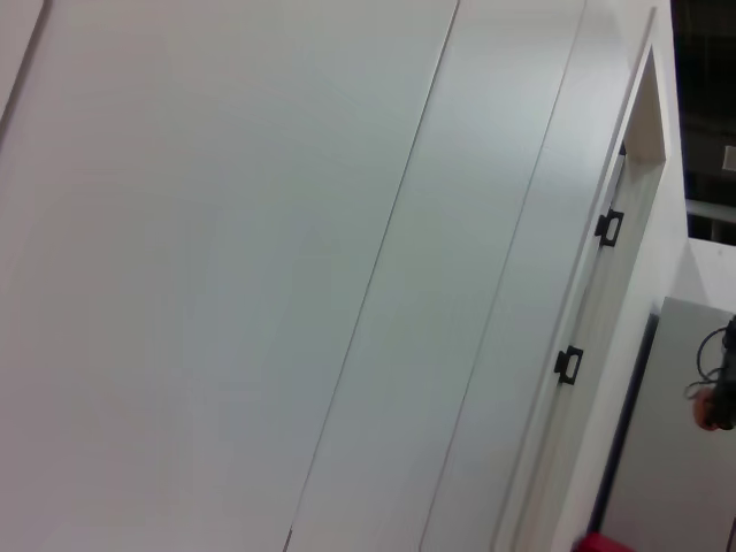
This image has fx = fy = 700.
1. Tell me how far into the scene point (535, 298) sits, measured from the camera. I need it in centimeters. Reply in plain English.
The picture puts point (535, 298) at a depth of 120.6cm.
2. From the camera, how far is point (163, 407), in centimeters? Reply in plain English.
Point (163, 407) is at a depth of 45.1cm.
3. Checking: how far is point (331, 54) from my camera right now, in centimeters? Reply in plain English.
Point (331, 54) sits 51.8cm from the camera.
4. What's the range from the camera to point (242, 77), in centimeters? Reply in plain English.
The distance between the lens and point (242, 77) is 44.3cm.
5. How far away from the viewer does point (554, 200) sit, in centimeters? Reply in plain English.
In this image, the depth of point (554, 200) is roughly 117.5cm.
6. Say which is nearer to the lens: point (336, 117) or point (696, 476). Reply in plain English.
Comparing how far point (336, 117) and point (696, 476) are from the camera, the nearer is point (336, 117).
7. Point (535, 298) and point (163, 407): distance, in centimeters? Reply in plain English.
Measured point to point, point (535, 298) and point (163, 407) are 86.8cm apart.
